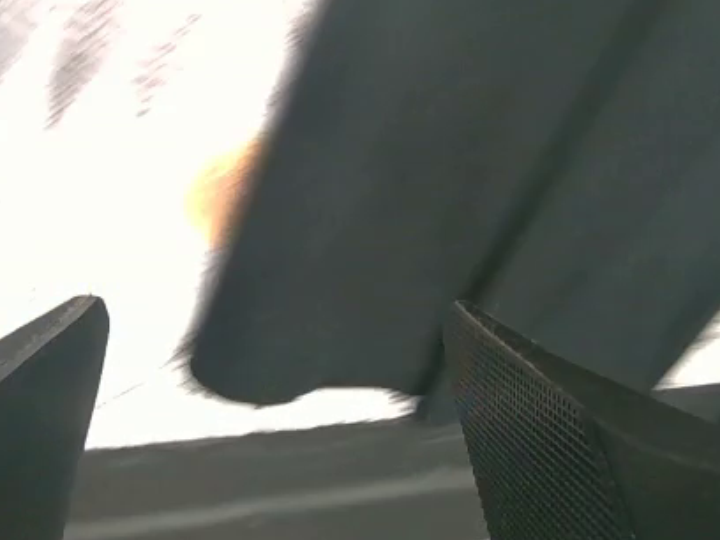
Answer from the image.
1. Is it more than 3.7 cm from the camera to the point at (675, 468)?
yes
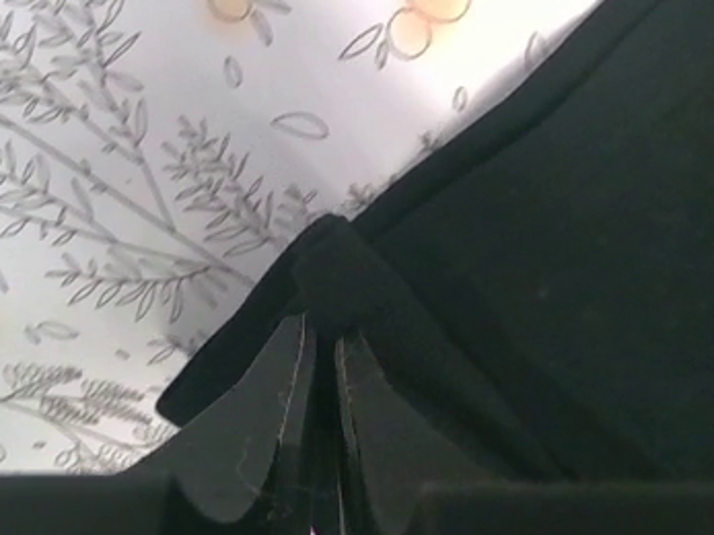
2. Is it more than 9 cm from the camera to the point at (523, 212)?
yes
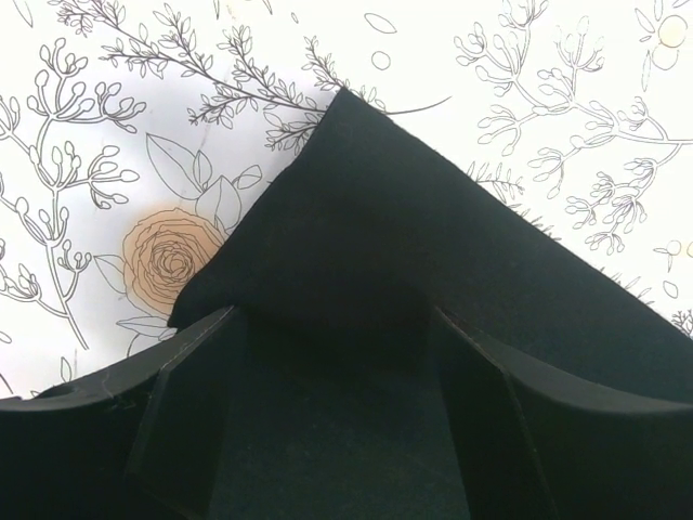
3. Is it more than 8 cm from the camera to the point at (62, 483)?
no
